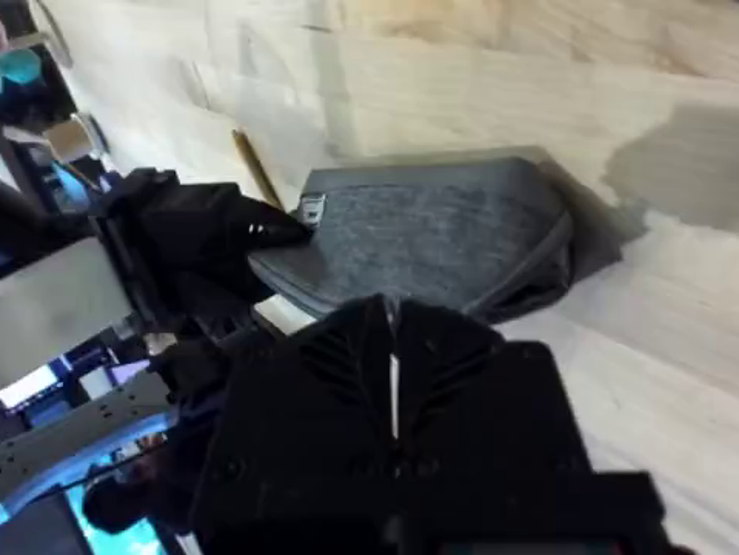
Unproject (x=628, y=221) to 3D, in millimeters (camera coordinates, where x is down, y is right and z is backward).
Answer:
(-25, 114, -243)

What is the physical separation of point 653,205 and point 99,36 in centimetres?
70.5

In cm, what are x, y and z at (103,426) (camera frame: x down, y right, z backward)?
(15.9, -28.4, -61.7)

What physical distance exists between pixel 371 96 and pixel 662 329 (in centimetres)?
20.8

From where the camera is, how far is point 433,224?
0.877 feet

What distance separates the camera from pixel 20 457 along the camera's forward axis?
0.574 metres

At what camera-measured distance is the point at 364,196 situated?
0.320 metres

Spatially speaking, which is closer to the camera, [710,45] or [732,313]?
[710,45]

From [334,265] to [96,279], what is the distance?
0.164 metres

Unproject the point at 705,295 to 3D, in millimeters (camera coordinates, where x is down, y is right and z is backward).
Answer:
(7, 141, -231)

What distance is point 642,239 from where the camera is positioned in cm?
24.2

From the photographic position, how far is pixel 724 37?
0.590 feet

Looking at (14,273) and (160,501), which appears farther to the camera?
(160,501)

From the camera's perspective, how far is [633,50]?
205mm

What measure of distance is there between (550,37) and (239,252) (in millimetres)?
231

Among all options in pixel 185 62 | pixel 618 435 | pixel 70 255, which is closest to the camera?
pixel 618 435

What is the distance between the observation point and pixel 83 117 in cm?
94.3

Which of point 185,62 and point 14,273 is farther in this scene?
point 185,62

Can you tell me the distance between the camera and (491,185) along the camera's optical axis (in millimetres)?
252

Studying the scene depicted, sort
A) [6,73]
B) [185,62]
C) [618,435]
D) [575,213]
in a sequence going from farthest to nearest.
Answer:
[6,73] > [185,62] > [618,435] > [575,213]

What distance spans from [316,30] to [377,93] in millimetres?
61

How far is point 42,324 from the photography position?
1.126 feet

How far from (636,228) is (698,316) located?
4.6 centimetres
